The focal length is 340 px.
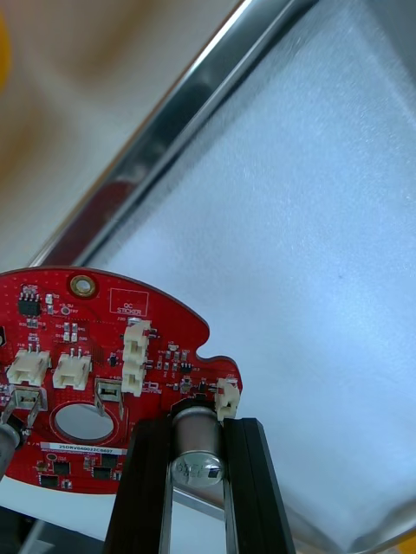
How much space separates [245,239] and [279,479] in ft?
0.67

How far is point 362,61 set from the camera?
13.3cm

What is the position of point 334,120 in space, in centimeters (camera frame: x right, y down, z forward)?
(5.7, -6.2, 14.2)

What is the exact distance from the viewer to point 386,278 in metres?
0.18

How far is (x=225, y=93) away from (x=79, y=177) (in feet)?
0.23

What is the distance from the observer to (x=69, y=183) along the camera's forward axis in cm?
15.0

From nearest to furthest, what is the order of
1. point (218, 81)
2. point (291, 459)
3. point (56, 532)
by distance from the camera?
point (218, 81) → point (291, 459) → point (56, 532)

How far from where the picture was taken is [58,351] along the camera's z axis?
9.7 cm

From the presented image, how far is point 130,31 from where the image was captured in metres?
0.13

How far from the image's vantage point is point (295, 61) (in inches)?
5.18

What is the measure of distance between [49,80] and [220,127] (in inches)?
2.74

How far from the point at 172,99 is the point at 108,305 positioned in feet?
0.25

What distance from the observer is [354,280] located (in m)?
0.18

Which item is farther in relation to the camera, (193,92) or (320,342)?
(320,342)

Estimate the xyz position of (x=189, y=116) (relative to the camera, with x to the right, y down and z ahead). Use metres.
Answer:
(-0.004, -0.056, 0.125)

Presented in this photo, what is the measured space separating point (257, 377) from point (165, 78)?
169 millimetres

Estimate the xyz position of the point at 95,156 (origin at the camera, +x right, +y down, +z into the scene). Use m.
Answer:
(-0.045, -0.048, 0.146)

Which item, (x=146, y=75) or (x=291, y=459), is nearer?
(x=146, y=75)

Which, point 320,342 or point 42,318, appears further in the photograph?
point 320,342

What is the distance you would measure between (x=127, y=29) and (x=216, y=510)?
27.8 cm

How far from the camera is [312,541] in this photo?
27.0 cm

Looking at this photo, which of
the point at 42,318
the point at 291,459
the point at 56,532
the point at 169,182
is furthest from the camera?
the point at 56,532

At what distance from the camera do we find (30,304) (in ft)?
0.30
